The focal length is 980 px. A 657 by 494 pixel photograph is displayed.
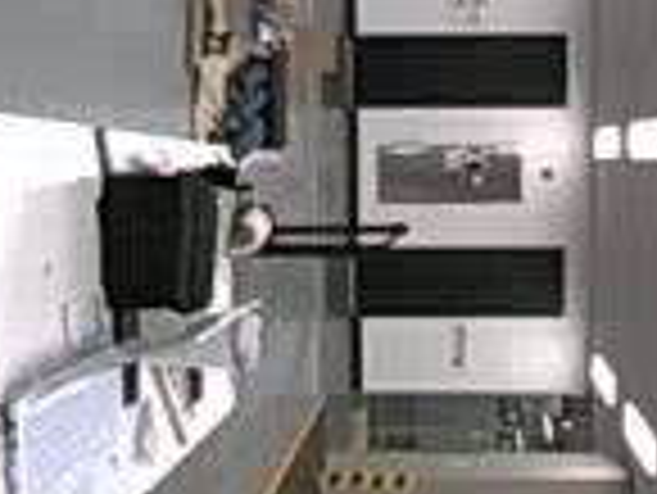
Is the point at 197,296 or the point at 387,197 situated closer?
the point at 197,296

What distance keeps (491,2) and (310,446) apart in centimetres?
476.7

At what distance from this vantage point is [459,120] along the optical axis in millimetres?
9979

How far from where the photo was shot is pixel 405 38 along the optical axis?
9.997 meters

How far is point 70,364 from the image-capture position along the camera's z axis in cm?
137.6

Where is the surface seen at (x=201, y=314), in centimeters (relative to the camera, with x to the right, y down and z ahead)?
(-18.3, 10.2, 149.6)

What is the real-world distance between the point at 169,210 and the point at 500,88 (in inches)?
345.82

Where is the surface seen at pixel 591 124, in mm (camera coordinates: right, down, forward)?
(2667, -1241, 9719)

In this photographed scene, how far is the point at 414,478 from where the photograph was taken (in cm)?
801.3

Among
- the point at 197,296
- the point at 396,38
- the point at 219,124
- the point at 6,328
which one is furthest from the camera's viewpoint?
the point at 396,38

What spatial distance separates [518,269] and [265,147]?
4907 millimetres

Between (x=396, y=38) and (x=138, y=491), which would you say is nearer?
(x=138, y=491)

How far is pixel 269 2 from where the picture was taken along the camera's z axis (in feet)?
17.773

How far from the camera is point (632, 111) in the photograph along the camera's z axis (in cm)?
794.0

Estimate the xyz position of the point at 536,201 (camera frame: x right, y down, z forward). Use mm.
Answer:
(2149, -465, 9902)

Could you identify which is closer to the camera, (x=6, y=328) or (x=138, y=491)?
(x=6, y=328)

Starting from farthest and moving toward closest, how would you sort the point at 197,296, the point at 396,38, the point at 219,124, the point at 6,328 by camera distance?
the point at 396,38 > the point at 219,124 > the point at 197,296 > the point at 6,328

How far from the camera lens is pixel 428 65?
9.990 metres

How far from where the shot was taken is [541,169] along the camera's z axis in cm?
987.5

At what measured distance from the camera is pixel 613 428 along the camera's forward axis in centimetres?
885.1

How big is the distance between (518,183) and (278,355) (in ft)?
12.942

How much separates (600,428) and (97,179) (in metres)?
8.860

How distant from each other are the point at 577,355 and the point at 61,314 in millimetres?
9111
